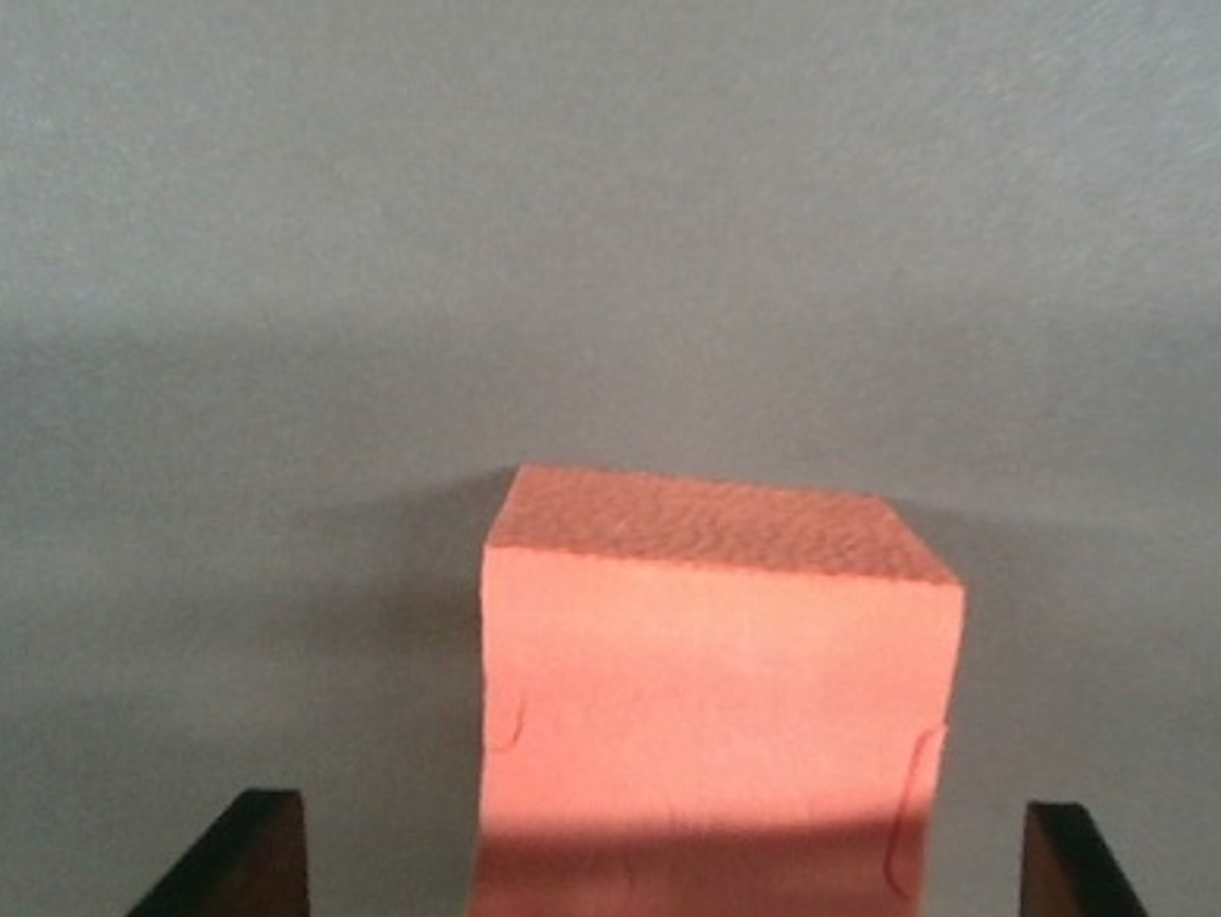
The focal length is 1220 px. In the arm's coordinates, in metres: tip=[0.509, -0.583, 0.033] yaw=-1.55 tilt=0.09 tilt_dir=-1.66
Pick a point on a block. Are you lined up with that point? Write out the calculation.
Block: pixel (709, 758)
Spot straight below the gripper: (666, 869)
Error right in the image ≈ 0.005 m
Error up in the image ≈ 0.024 m
Image right, in the arm's axes = (cos(yaw), sin(yaw)) = (cos(-1.55), sin(-1.55)) = (0.021, -1.000)
Image up, in the arm's axes = (-sin(yaw), cos(yaw)) = (1.000, 0.021)
Move = error right · image right + error up · image up = 0.005 · (0.021, -1.000) + 0.024 · (1.000, 0.021) = (0.024, -0.004) m
Target = tip + move = (0.509, -0.583) + (0.024, -0.004) = (0.533, -0.587) m
Distance to move = √(0.024² + (-0.004)²) = 0.024 m
Lined up (within 0.02 m)? 0.024 ≥ 0.02, so no
